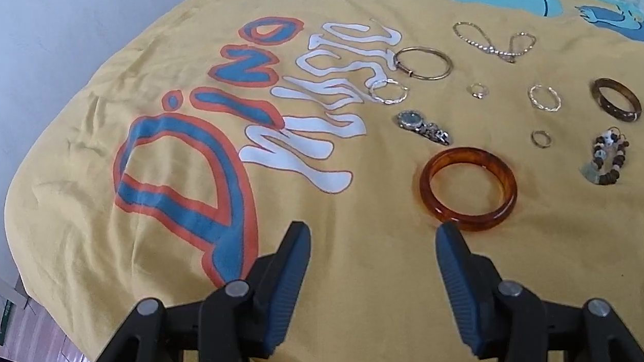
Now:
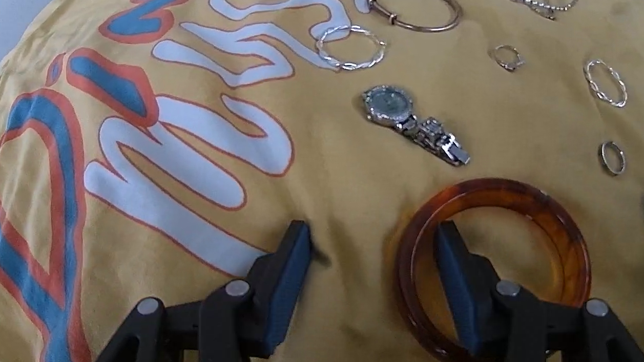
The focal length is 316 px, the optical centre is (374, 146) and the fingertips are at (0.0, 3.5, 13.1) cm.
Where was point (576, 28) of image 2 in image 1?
[528, 66]
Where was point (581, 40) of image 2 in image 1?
[530, 73]
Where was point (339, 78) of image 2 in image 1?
[384, 107]
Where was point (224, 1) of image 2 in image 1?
[306, 63]
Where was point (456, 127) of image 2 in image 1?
[446, 128]
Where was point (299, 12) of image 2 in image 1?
[357, 72]
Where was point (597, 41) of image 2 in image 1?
[543, 72]
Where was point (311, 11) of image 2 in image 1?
[363, 71]
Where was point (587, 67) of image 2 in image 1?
[531, 90]
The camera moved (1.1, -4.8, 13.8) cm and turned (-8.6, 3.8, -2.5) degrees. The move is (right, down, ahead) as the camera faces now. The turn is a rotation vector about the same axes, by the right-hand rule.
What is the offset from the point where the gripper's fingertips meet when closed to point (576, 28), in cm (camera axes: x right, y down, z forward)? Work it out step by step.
Same point in image 1: (528, 66)
Lens distortion: too large to triangulate
Depth ~ 20.3 cm
Right of the camera ~ 16.3 cm
Down from the camera ~ -9.6 cm
Offset = (right, down, depth) - fingertips = (16.3, -9.6, 20.3) - (0.0, 3.5, 13.1) = (16.3, -13.1, 7.2) cm
Would closing now pinch that exact spot? no
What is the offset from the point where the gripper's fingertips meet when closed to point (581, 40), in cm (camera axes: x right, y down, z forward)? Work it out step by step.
Same point in image 1: (530, 73)
Lens distortion: too large to triangulate
Depth ~ 19.4 cm
Right of the camera ~ 15.9 cm
Down from the camera ~ -8.2 cm
Offset = (right, down, depth) - fingertips = (15.9, -8.2, 19.4) - (0.0, 3.5, 13.1) = (15.9, -11.7, 6.3) cm
Would closing now pinch that exact spot? no
